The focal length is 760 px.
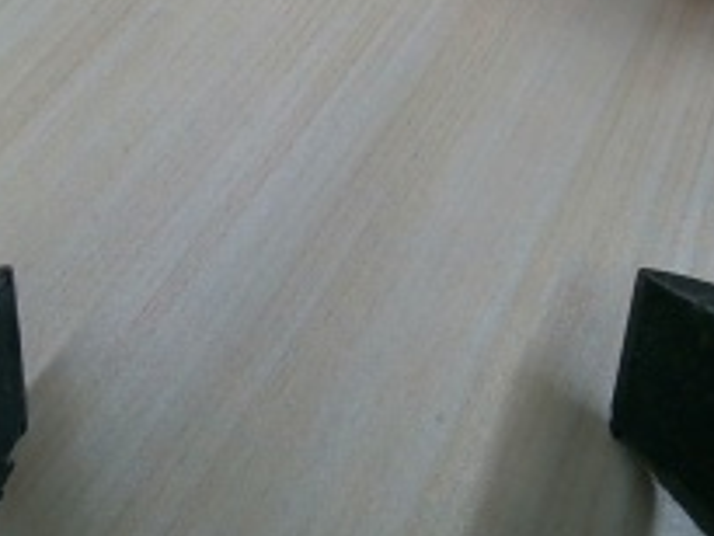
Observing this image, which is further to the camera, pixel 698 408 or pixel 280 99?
pixel 280 99

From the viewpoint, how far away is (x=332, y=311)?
11.2cm

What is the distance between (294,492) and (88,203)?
55mm

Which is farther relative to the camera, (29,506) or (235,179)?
(235,179)

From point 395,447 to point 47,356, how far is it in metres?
0.050

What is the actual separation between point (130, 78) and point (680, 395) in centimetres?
9.7

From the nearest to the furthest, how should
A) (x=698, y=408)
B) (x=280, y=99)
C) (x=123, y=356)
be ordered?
(x=698, y=408), (x=123, y=356), (x=280, y=99)

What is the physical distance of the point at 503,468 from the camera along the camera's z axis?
105 mm

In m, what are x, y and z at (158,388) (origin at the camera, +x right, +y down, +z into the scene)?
(-0.028, 0.017, 0.103)

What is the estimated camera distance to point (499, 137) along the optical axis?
0.430ft

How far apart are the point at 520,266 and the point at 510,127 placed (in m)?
0.027

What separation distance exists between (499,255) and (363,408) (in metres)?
0.033

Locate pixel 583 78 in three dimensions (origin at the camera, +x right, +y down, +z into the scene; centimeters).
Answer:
(3.9, -3.3, 13.9)

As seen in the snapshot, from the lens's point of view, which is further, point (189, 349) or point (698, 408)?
point (189, 349)

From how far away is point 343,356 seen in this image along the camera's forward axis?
4.30 inches

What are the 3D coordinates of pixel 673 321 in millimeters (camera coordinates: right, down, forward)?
(34, 6, 87)

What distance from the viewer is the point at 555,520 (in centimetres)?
10.3

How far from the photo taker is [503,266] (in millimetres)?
120

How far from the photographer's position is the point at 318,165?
0.406ft

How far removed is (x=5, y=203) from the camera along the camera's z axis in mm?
113

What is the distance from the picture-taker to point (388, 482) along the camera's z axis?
102mm

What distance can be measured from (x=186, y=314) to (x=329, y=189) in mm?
31

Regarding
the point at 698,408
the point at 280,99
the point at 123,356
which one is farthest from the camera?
the point at 280,99
